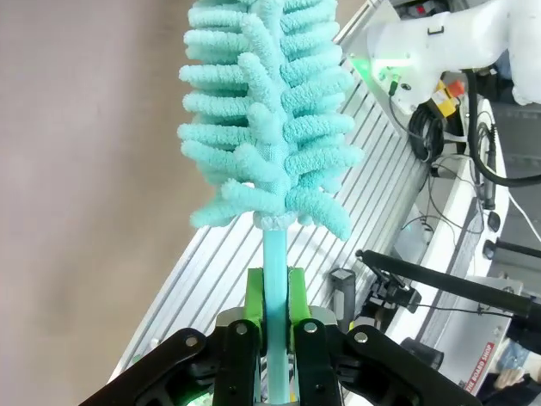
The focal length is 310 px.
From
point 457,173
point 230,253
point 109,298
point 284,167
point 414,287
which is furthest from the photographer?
point 457,173

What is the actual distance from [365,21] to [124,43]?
47.3cm

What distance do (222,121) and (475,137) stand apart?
58.5cm

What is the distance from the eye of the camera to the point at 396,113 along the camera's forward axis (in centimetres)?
62.2

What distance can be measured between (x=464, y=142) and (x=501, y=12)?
0.418 m

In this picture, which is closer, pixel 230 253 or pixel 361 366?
pixel 361 366

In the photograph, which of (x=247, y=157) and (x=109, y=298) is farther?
(x=109, y=298)

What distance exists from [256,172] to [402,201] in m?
0.670

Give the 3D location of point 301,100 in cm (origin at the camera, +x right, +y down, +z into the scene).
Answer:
(1.1, -3.8, 11.1)

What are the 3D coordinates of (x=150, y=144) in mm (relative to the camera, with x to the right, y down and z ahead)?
(-101, -49, 245)

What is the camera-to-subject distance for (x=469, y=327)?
0.711 metres

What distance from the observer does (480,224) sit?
30.56 inches

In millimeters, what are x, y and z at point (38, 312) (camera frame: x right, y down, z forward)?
(-202, 94, 206)

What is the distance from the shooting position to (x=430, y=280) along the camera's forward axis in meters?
0.395

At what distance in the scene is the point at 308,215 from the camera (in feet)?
0.398

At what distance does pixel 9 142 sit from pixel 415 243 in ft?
2.466

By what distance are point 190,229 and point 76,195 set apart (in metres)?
0.107

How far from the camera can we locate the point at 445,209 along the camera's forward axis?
67.0 centimetres

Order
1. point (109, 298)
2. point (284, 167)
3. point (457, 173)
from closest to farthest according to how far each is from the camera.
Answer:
1. point (284, 167)
2. point (109, 298)
3. point (457, 173)

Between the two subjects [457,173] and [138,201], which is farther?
[457,173]

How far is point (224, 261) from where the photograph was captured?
47.3 cm

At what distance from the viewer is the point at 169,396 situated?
8.2 cm

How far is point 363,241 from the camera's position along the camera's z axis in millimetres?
639
